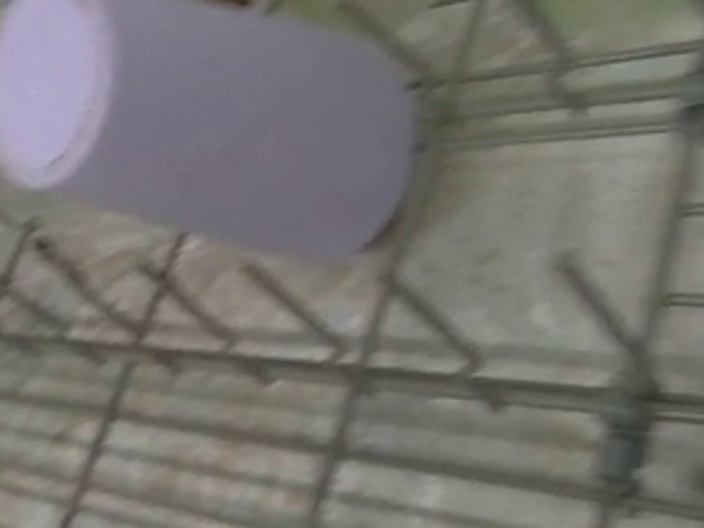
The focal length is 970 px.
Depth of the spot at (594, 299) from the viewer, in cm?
31.2 centimeters
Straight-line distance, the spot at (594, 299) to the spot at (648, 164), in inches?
2.4 inches
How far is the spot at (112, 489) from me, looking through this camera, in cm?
39.1 centimeters
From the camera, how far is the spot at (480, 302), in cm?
34.9 centimeters
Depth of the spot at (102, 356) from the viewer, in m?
0.432 meters
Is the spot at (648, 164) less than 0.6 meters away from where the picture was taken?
yes
